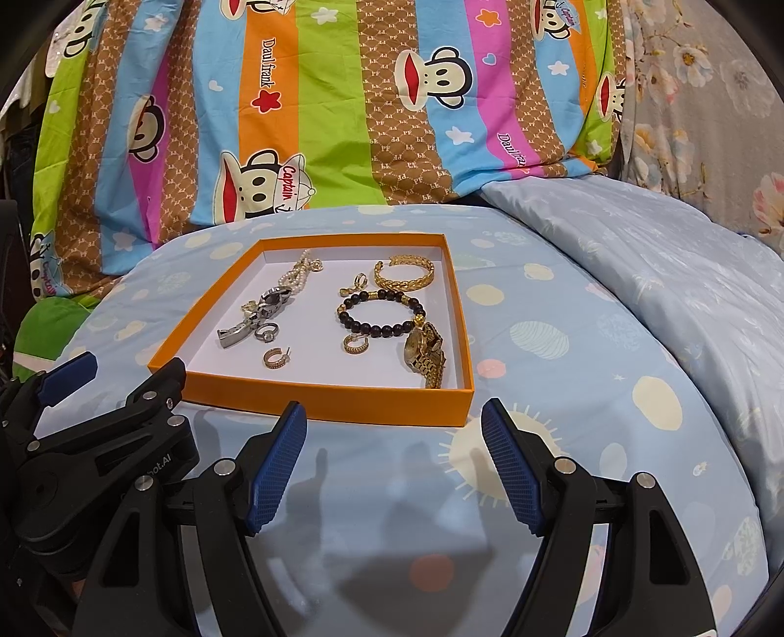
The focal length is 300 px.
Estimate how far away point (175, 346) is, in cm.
18.2
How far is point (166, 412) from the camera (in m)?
0.09
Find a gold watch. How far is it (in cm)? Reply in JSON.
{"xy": [423, 355], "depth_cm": 18.7}
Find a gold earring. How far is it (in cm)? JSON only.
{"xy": [284, 359], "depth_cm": 20.0}
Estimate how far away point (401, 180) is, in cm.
53.4
